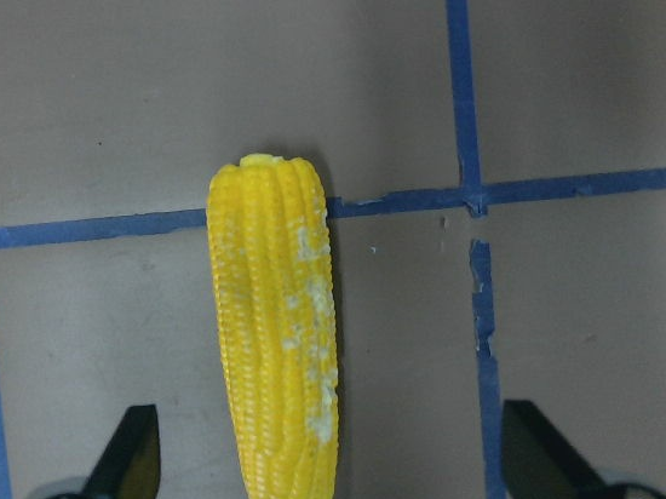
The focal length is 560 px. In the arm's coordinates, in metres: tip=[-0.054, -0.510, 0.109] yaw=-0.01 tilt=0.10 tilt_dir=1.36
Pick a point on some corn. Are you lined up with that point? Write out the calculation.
Corn: pixel (267, 212)
Spot straight below the gripper: (310, 355)
Error right in the picture ≈ -0.017 m
Error up in the picture ≈ 0.058 m
Picture right, in the arm's axes = (cos(yaw), sin(yaw)) = (cos(-0.01), sin(-0.01)) = (1.000, -0.010)
Picture up, in the arm's axes = (-sin(yaw), cos(yaw)) = (0.010, 1.000)
Move = error right × picture right + error up × picture up = -0.017 × (1.000, -0.010) + 0.058 × (0.010, 1.000) = (-0.016, 0.058) m
Goal = tip + move = (-0.054, -0.510) + (-0.016, 0.058) = (-0.070, -0.452) m
Length of the move = √((-0.016)² + 0.058²) = 0.060 m
Lined up (within 0.02 m)? 0.060 ≥ 0.02, so no
